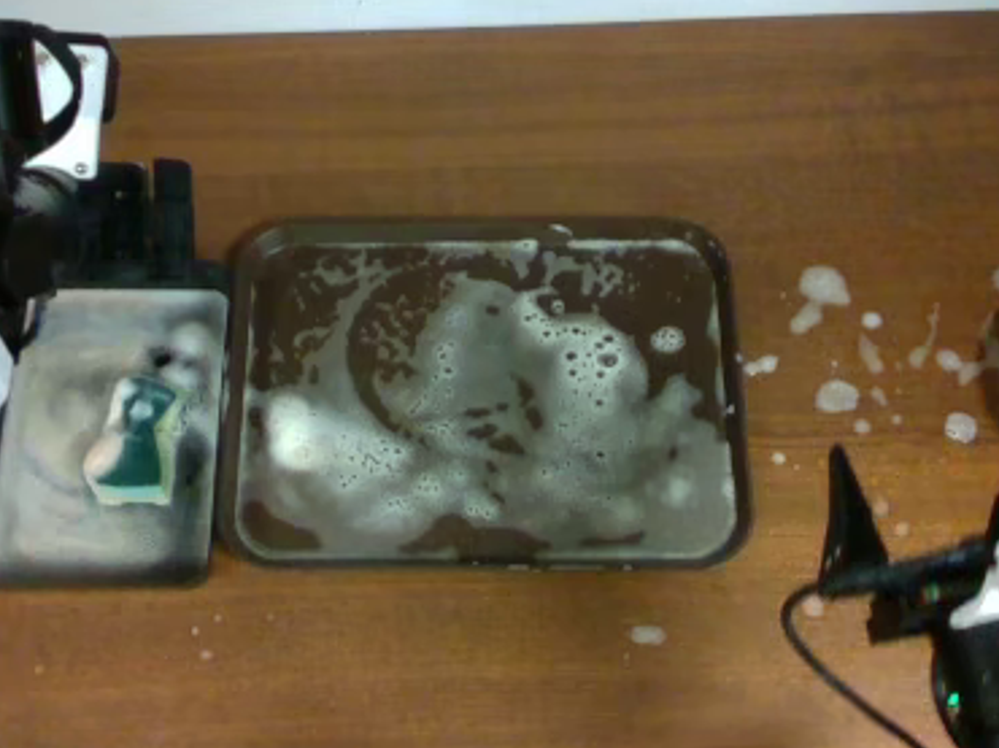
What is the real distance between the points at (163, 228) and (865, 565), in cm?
41.5
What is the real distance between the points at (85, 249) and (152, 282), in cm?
5.6
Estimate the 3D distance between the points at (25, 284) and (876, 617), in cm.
44.8
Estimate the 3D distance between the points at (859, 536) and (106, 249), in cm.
42.5
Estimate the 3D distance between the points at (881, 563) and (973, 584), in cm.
4.4
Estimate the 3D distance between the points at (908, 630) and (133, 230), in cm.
46.2
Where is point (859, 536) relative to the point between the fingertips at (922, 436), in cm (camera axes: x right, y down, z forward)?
-5.0, 4.8, -5.1
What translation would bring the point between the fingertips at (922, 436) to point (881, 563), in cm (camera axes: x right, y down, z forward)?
-4.3, 6.0, -6.2
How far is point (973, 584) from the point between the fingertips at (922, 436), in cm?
9.8
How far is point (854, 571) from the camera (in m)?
0.60
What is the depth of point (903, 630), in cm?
63.3
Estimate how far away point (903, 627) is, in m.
0.63
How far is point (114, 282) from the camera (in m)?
0.68
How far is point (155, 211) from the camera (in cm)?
68.9
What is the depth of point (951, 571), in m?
0.60
